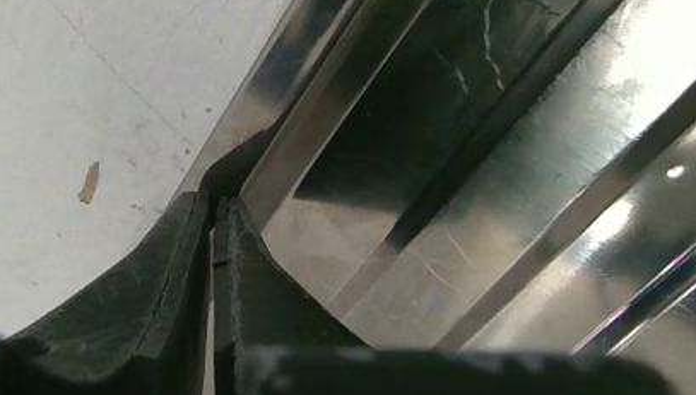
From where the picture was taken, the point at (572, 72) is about 5 in away.
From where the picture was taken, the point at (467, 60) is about 5 in away.
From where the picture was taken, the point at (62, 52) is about 6 in away.
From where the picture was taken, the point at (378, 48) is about 5 in away.
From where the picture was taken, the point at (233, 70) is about 6 in away.
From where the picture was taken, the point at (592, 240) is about 6 in away.
